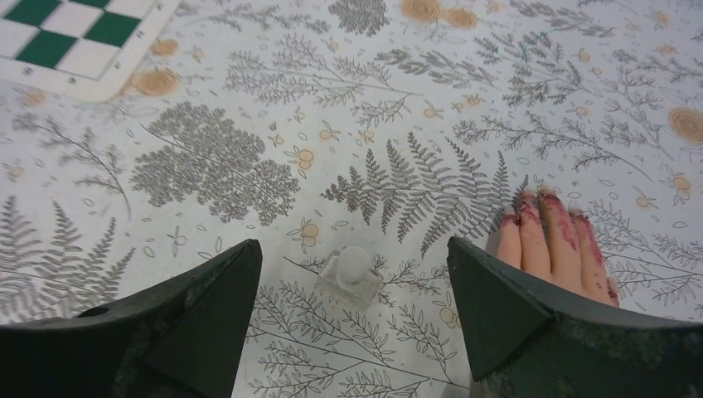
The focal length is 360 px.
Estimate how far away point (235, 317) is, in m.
0.118
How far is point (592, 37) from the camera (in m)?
0.345
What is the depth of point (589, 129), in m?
0.298
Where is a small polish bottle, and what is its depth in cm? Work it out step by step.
Pixel: (357, 293)
Endpoints: (327, 260), (377, 290)
Span in the image = sqrt((377 - 327)^2 + (290 - 260)^2) = 58 px
Actual span ≈ 3.8 cm
Distance from the camera = focal length * actual span / span in the image = 360 * 3.8 / 58 = 23.6 cm
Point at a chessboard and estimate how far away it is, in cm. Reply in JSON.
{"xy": [76, 43], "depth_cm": 30.0}
